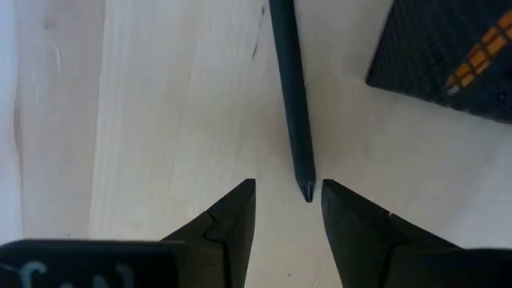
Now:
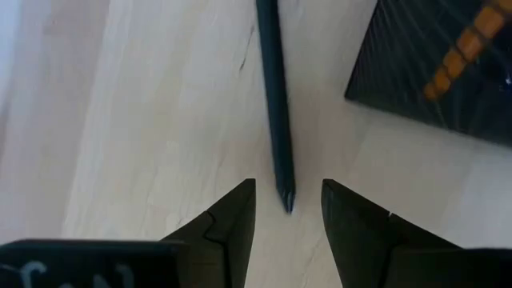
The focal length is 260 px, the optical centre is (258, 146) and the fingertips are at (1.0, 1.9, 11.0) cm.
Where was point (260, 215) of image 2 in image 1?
[279, 203]
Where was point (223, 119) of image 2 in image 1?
[238, 106]
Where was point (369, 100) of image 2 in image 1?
[390, 88]
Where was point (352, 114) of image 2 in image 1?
[373, 97]
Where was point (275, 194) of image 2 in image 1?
[295, 182]
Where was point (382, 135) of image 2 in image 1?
[405, 119]
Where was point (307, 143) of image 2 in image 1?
[326, 129]
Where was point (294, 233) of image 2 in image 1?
[316, 219]
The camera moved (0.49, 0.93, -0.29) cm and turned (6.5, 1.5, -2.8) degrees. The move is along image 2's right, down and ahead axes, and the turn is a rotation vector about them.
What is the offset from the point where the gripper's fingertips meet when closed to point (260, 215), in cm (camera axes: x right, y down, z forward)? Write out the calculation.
Same point in image 1: (279, 203)
Lens distortion: small
Corrected for the turn = (279, 203) rotated by (-6.5, -1.5, 2.8) degrees = (269, 236)
Shift in y = 236 - 215 = 21 px
Pixels from centre = 236 - 146 = 90 px
Depth = (focal length * move down - pixels from centre * move ahead) / shift = (260 * 0.93 - 90 * (-0.29)) / 21 = (241.8 - (-26.1)) / 21 = 267.9 / 21 = 12.8 cm
Right of the camera = (x - centre x) * depth / focal length = (260 - 258) * 12.8 / 260 = 0.1 cm
Down from the camera = (y - centre y) * depth / focal length = (215 - 146) * 12.8 / 260 = 3.4 cm
Offset = (right, down, depth) - fingertips = (0.1, 3.4, 12.8) - (1.0, 1.9, 11.0) = (-0.9, 1.5, 1.8) cm
Between the fingers? no
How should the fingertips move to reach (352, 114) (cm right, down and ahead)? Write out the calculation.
Same point in image 1: (373, 97)
Lens distortion: small
Corrected for the turn = (373, 97) rotated by (-6.5, -1.5, 2.8) degrees = (365, 133)
Shift in y = 133 - 114 = 19 px
Pixels from centre = 133 - 146 = -13 px
Depth = (focal length * move down - pixels from centre * move ahead) / shift = (260 * 0.93 - (-13) * (-0.29)) / 19 = (241.8 - 3.77) / 19 = 238.03 / 19 = 12.5 cm
Right of the camera = (x - centre x) * depth / focal length = (352 - 258) * 12.5 / 260 = 4.5 cm
Down from the camera = (y - centre y) * depth / focal length = (114 - 146) * 12.5 / 260 = -1.5 cm
Offset = (right, down, depth) - fingertips = (4.5, -1.5, 12.5) - (1.0, 1.9, 11.0) = (3.5, -3.4, 1.5) cm
Between the fingers? no
